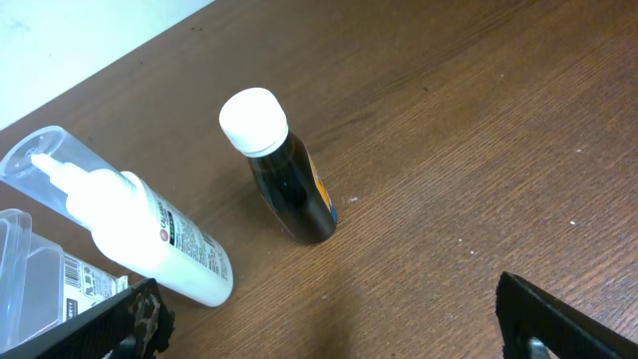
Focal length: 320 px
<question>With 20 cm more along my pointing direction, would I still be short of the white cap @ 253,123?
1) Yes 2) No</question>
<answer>2</answer>
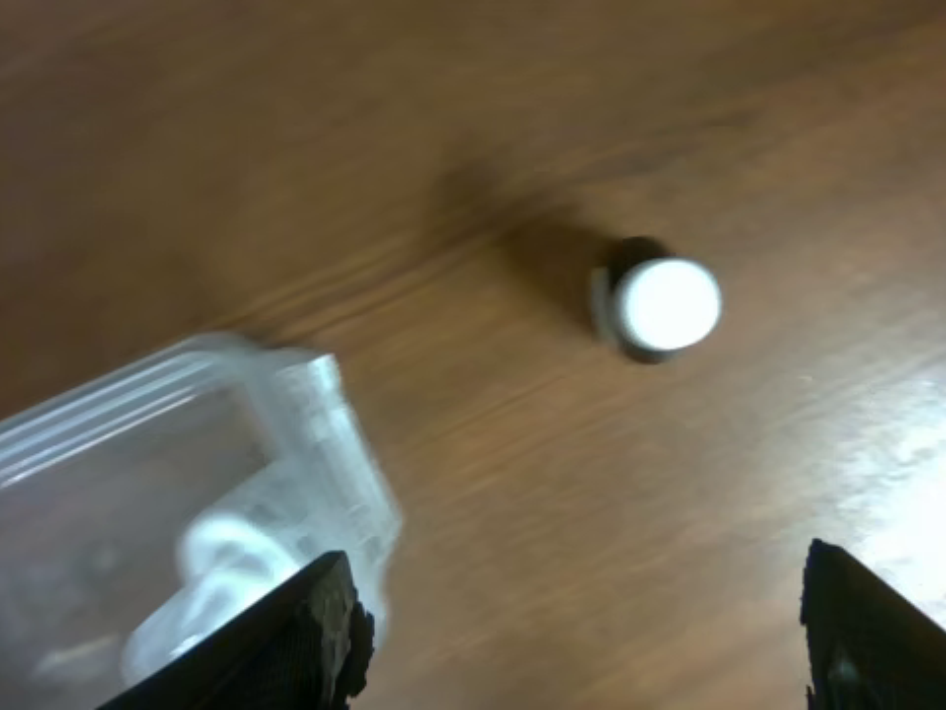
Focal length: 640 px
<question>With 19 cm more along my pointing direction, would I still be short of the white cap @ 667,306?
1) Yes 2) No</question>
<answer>2</answer>
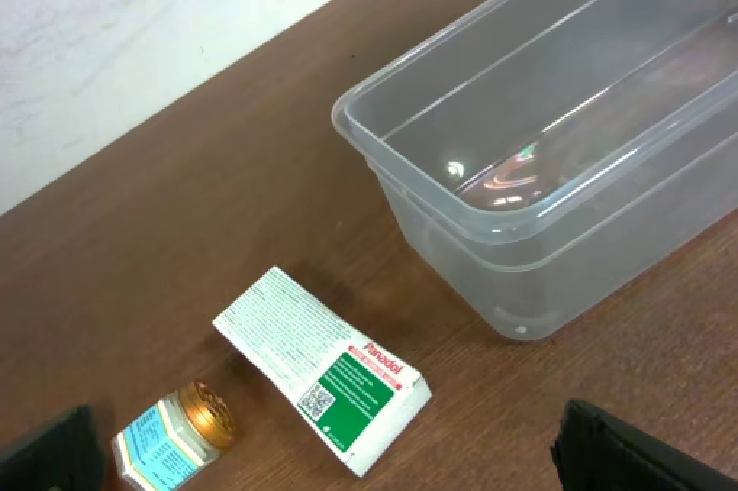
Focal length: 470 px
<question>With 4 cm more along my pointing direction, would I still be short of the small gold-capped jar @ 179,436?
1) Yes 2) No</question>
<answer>1</answer>
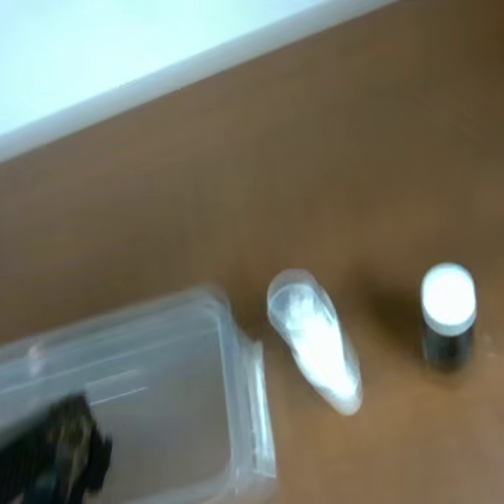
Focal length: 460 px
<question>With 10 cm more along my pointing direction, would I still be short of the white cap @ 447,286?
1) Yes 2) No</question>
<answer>1</answer>
